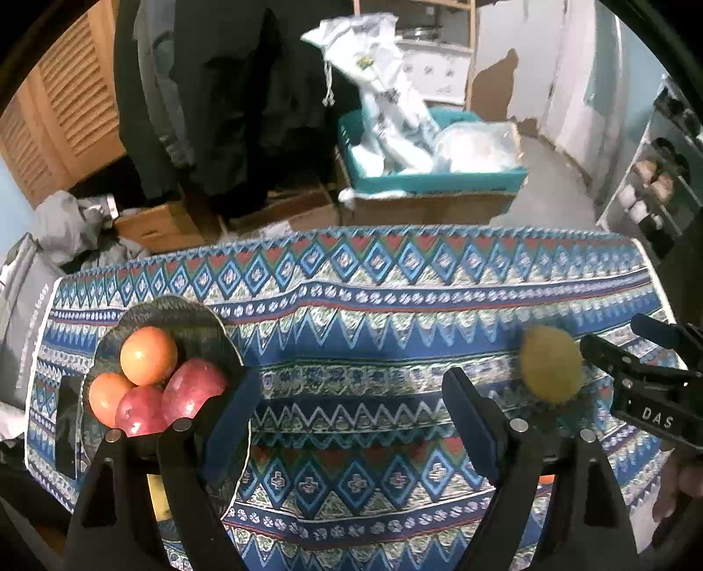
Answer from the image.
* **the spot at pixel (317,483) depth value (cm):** 16.4
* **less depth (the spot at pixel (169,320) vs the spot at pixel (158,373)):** spot at pixel (158,373)
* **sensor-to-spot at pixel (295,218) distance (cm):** 63.3
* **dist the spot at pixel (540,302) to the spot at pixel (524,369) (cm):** 10.5
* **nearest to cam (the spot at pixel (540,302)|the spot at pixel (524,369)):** spot at pixel (524,369)
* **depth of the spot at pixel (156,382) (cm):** 20.5
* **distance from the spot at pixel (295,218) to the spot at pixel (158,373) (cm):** 50.6
